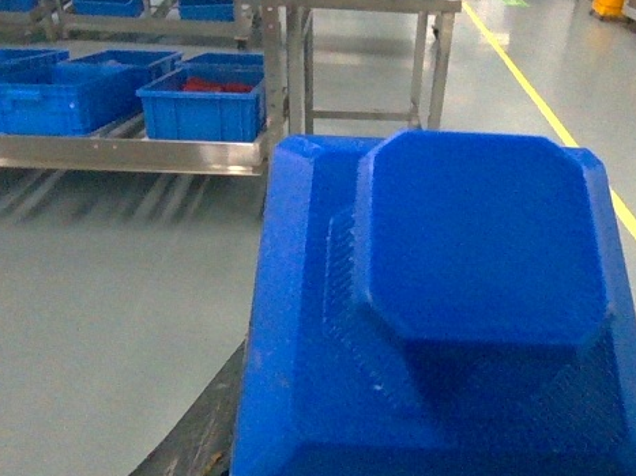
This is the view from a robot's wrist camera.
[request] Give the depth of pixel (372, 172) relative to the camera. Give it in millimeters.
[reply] 62 millimeters
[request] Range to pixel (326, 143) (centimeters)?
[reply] 7.6 centimeters
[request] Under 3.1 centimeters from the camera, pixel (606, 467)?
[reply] No
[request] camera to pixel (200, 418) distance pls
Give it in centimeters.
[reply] 7.1 centimeters
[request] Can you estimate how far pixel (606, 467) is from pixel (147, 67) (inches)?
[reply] 89.7 inches
